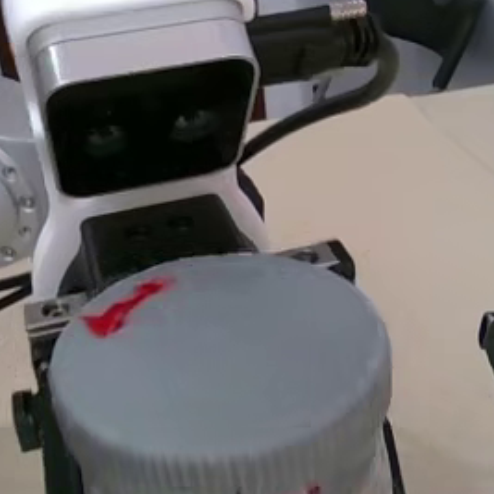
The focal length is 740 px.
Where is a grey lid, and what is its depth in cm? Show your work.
Location: (239, 389)
Edges: (50, 381), (389, 381)
Apparent size = 389 - 50 = 339 px
Physical size ≈ 4.3 cm
Depth = focal length × physical size / apparent size = 740 × 4.3 / 339 = 9.4 cm
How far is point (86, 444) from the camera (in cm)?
8.9
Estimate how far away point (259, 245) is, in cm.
18.4
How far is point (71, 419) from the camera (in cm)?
9.0
